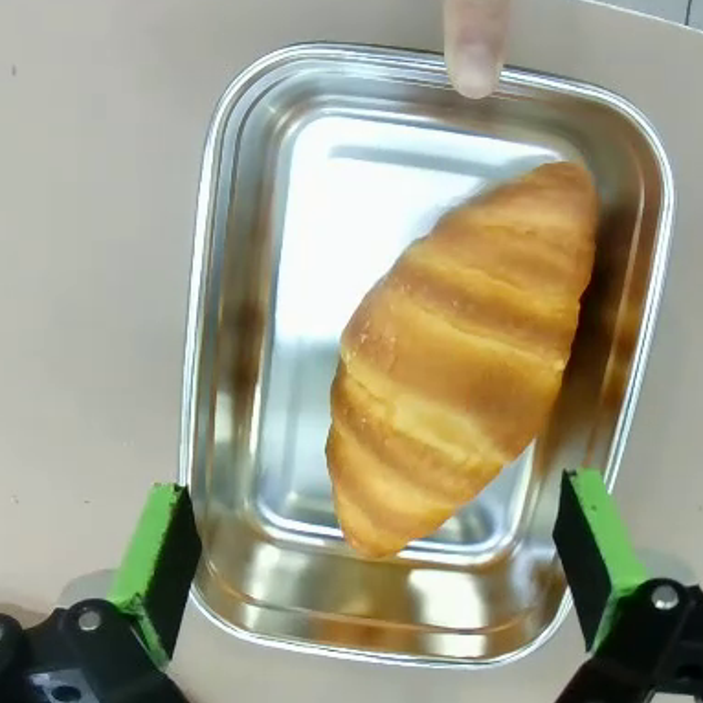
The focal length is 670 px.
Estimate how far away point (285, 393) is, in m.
0.24
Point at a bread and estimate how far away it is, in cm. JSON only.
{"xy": [454, 358], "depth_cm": 18.7}
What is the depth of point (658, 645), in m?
0.08
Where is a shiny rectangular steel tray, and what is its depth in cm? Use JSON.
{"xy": [338, 144], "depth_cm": 21.8}
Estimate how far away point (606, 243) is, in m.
0.20
